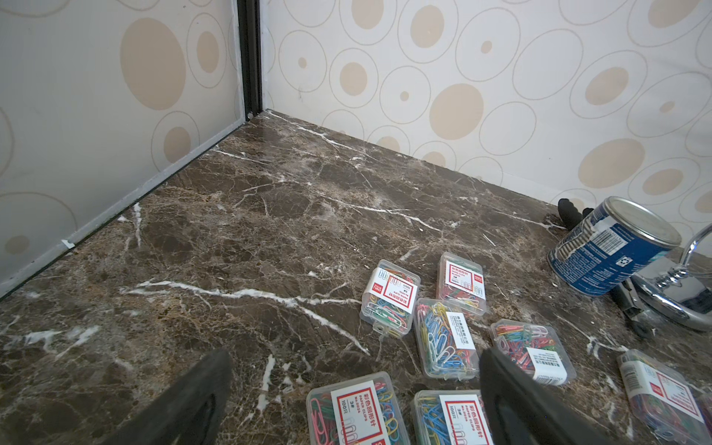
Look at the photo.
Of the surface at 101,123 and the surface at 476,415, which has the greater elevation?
The surface at 101,123

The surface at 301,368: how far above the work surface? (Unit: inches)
0.0 in

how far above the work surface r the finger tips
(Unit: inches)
5.6 in

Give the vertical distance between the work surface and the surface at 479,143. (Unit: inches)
2.2 in

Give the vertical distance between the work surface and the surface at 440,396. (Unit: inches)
0.9 in

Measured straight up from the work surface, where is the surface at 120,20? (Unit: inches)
5.8 in

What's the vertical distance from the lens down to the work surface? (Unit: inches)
9.6 in

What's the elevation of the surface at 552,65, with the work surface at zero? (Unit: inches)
8.3 in

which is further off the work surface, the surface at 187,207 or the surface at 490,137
The surface at 490,137

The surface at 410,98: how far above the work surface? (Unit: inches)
3.7 in

